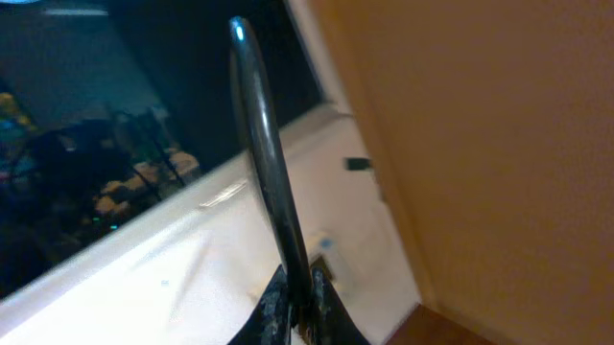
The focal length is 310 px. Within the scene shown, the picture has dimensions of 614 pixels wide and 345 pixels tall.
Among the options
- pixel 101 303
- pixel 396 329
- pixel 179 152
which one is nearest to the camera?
pixel 101 303

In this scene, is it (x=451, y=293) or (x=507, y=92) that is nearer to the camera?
(x=507, y=92)

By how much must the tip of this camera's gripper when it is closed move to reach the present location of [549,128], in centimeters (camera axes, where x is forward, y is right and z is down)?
(16.4, 20.5, -7.0)

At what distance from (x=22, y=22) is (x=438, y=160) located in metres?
0.453

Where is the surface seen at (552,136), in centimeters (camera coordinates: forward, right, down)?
(26.0, 20.9, -2.9)

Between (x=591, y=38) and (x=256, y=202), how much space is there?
1.070 feet

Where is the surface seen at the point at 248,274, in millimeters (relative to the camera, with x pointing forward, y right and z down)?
(374, -67, 125)

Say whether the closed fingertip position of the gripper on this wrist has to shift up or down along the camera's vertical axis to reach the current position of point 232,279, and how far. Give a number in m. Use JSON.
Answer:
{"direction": "down", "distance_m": 0.092}

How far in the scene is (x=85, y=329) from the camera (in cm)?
28.6

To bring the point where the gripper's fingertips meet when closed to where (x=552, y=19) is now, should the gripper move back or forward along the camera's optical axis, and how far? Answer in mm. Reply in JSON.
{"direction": "forward", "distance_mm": 124}

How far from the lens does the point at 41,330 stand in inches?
10.64

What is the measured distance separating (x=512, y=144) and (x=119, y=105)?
40.4cm

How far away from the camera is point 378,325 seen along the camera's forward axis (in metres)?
0.515

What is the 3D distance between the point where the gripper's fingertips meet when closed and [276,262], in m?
0.311

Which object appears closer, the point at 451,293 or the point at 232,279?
the point at 232,279

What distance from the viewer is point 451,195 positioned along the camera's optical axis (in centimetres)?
38.5

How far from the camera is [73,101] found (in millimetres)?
317

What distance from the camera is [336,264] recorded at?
0.441m

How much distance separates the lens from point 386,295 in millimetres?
515

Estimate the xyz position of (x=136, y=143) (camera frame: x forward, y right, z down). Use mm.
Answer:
(351, -190, -32)

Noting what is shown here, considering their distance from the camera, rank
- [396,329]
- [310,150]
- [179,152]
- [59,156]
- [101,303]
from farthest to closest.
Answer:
[396,329] > [310,150] > [179,152] > [59,156] > [101,303]

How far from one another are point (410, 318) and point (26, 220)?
1.860 ft

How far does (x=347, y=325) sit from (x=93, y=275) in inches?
13.06

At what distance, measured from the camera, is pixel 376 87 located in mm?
388

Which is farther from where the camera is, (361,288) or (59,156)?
(361,288)

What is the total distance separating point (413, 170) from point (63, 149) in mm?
405

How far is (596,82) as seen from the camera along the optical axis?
0.721ft
